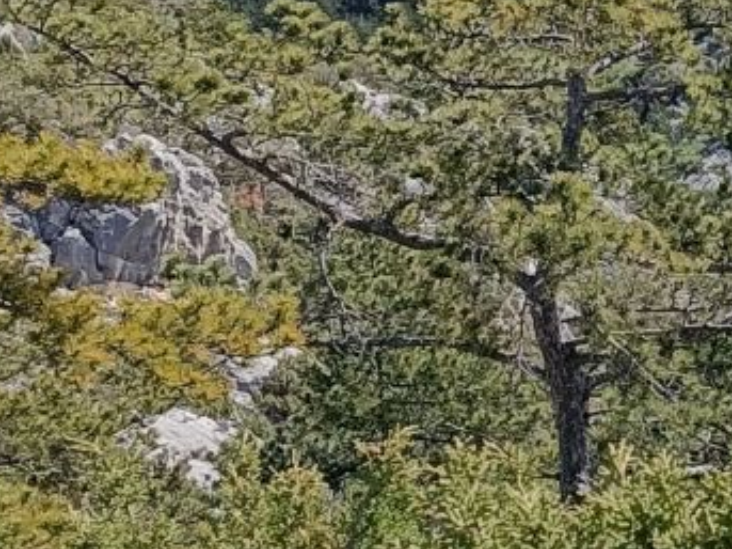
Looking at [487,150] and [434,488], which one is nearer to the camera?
[434,488]

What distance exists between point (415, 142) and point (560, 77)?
1.55 meters

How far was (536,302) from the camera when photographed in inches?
596

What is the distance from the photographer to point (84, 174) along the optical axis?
11.7 m

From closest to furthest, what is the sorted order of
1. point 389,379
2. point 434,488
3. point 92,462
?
point 434,488 → point 92,462 → point 389,379

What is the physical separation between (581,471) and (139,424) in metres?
3.64

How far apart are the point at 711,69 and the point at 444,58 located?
2123 millimetres

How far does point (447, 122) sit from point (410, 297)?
1.72 metres

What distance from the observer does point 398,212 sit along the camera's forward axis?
15253mm

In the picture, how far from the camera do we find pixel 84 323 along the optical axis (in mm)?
11852

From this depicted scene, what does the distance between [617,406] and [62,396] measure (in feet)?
16.5

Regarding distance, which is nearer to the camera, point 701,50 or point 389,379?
point 701,50

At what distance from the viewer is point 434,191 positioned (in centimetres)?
1498

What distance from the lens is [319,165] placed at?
623 inches

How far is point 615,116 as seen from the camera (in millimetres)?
16011

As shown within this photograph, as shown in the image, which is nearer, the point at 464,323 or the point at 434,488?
the point at 434,488

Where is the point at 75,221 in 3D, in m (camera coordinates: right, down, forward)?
(-5.78, -1.13, 44.83)

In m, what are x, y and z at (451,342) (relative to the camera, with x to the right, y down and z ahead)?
(0.69, 0.54, 15.63)

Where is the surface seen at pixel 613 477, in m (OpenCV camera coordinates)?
(0.93, 0.78, 7.43)

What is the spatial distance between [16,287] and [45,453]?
1981mm

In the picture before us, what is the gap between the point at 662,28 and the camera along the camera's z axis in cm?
1484

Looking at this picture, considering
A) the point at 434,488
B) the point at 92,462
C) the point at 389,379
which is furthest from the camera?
the point at 389,379

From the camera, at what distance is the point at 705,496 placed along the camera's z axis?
22.6 feet
